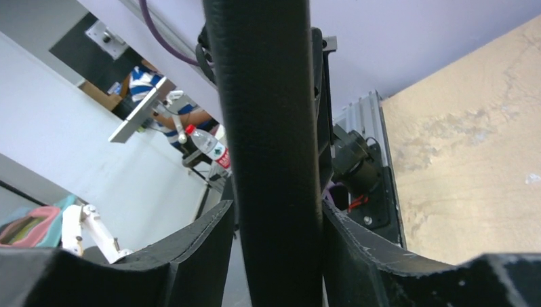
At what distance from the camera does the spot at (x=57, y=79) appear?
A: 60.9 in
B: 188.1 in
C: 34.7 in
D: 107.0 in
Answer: D
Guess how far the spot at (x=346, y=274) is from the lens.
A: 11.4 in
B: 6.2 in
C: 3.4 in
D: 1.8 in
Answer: C
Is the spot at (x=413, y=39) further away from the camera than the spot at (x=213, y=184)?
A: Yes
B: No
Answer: B
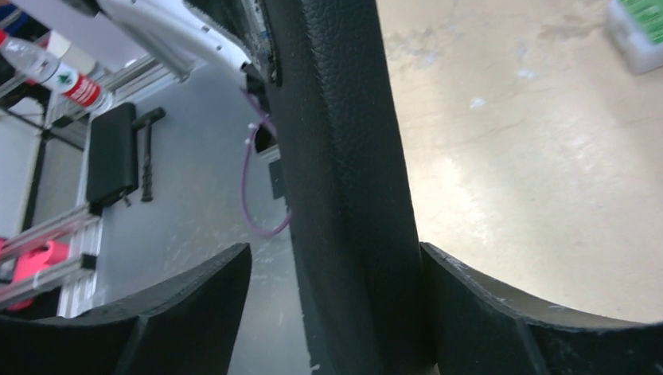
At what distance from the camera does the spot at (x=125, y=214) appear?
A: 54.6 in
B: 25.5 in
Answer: B
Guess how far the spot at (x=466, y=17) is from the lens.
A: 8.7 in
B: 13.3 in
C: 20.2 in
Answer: C
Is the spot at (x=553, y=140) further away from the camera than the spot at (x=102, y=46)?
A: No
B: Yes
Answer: A
